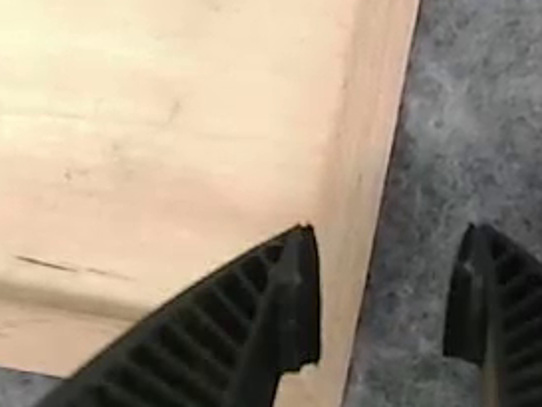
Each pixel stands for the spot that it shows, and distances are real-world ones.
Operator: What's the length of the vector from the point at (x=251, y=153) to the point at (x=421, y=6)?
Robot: 43 mm.
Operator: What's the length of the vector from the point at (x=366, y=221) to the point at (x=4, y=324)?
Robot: 63 mm.
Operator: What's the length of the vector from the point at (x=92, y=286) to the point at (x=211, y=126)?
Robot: 35 mm.
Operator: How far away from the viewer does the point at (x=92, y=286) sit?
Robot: 163 mm.
